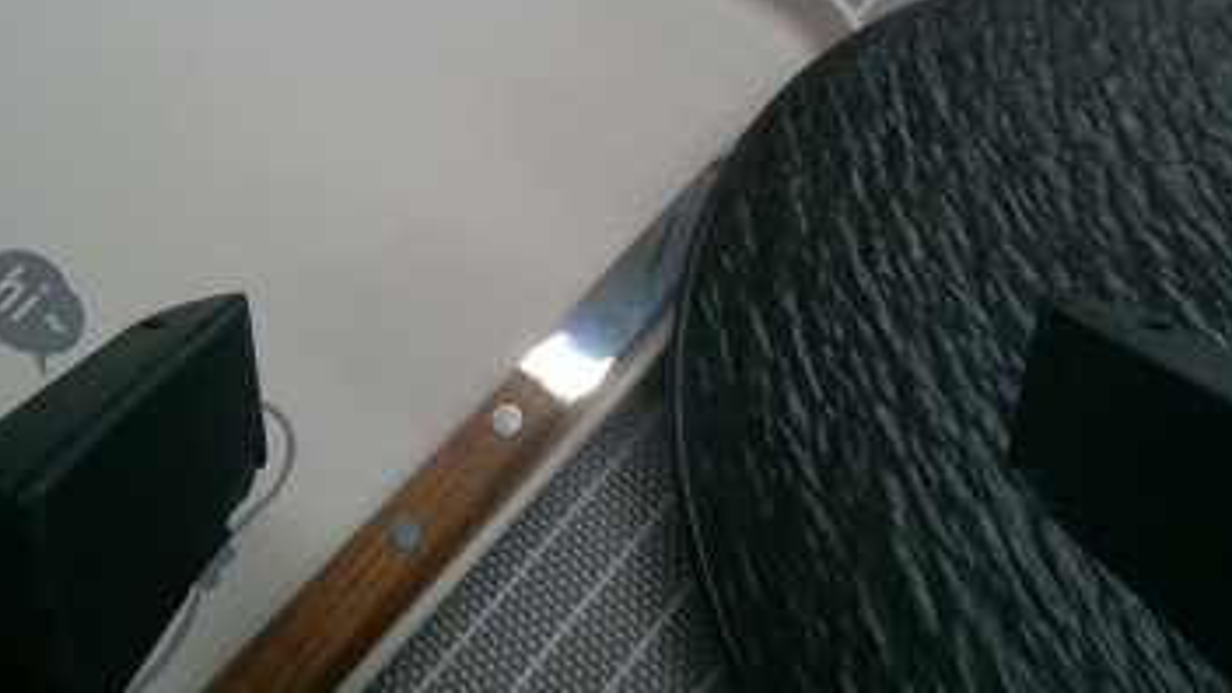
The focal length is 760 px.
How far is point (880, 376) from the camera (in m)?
0.14
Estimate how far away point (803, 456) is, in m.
0.13
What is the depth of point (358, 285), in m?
0.17
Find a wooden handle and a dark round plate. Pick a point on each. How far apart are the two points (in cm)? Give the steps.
Wooden handle: at (309, 649), depth: about 13.8 cm
Dark round plate: at (1041, 141), depth: about 16.3 cm
Gap across the image: about 17.8 cm
Depth gap = 16.3 - 13.8 = 2.5 cm
Distance = sqrt(gap across the image^2 + depth gap^2) = sqrt(17.8^2 + 2.5^2) = 18.0 cm
